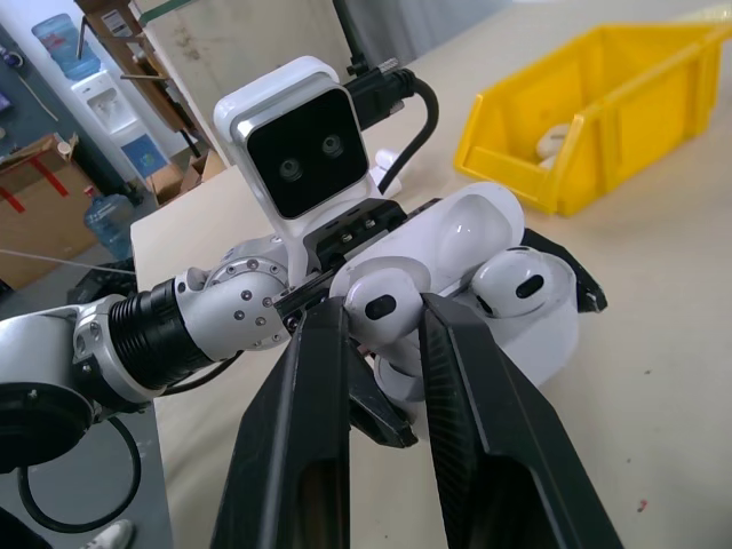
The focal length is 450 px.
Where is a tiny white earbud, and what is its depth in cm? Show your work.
Location: (511, 285)
Opposite edges: (480, 300), (548, 266)
Size in the image = √((548 − 480)² + (300 − 266)²) = 76 px
Physical size ≈ 2.0 cm
Distance = focal length × physical size ÷ size in the image = 450 × 2.0 ÷ 76 = 11.8 cm
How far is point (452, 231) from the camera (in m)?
0.119
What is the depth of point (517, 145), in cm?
40.2
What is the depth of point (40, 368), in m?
0.234
